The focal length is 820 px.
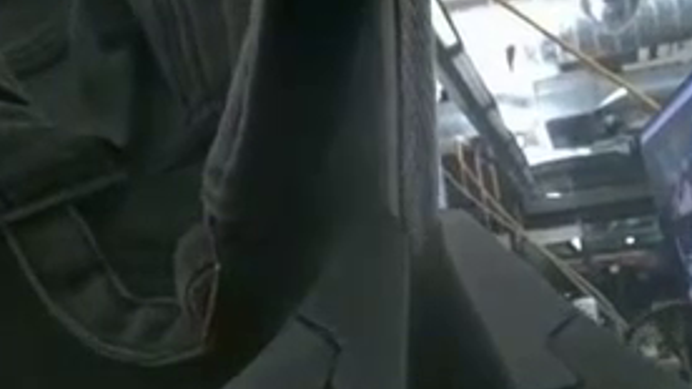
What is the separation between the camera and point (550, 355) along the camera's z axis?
2.70 inches

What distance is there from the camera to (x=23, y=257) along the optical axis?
17.2cm

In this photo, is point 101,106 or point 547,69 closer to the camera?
point 101,106

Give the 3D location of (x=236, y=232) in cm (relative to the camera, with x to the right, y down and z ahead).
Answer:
(-1.7, 0.6, 12.9)

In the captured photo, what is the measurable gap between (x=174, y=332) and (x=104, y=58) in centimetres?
7.3

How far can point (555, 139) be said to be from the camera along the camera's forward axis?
14.305 feet

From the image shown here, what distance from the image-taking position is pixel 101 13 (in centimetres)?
19.2

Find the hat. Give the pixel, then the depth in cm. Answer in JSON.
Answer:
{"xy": [116, 81], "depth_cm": 18.8}

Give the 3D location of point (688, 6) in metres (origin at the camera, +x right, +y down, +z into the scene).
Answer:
(1.789, -0.986, 4.161)

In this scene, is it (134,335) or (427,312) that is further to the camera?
(134,335)

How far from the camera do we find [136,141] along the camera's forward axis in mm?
183

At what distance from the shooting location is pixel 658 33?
422.5 cm

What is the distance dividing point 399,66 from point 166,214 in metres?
0.080

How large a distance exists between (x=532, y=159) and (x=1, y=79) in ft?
14.180

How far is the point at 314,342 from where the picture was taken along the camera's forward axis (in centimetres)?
6.9

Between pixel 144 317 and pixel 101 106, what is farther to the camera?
pixel 101 106

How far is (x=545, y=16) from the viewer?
4.260 metres

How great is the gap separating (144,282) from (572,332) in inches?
4.51
